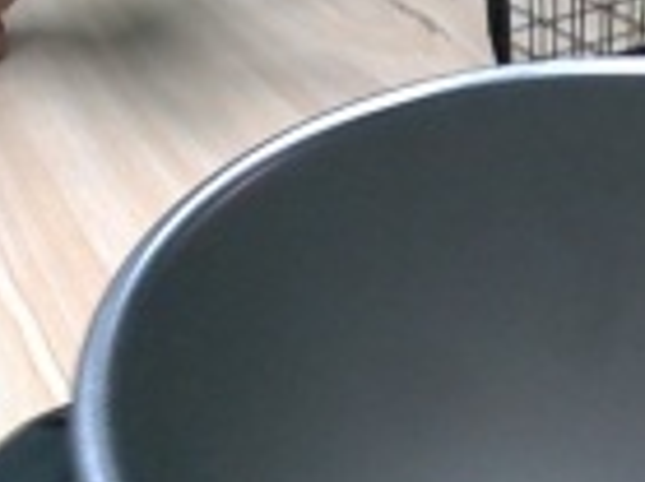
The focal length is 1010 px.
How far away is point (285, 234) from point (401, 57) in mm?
305

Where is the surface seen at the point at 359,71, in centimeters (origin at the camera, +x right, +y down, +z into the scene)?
(1.5, -6.1, 38.2)

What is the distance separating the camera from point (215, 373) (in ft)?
0.289

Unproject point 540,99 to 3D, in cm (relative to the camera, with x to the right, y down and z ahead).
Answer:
(2.2, -1.4, 9.9)

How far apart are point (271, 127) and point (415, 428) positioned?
9.79 inches

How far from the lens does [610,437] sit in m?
0.116

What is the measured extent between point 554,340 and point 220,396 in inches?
1.63

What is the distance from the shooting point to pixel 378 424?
105 mm

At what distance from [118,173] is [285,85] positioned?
7.5cm

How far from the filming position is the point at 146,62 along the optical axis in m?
0.405

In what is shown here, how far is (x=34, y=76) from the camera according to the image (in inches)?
15.84

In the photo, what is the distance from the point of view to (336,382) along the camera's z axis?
0.100m

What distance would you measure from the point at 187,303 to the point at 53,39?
0.368m

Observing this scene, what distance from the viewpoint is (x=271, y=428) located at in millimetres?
95

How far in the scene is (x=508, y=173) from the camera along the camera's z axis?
10.2cm

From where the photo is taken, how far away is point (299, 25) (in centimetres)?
42.3

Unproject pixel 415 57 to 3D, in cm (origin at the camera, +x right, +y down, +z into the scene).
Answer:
(3.6, -6.8, 38.9)
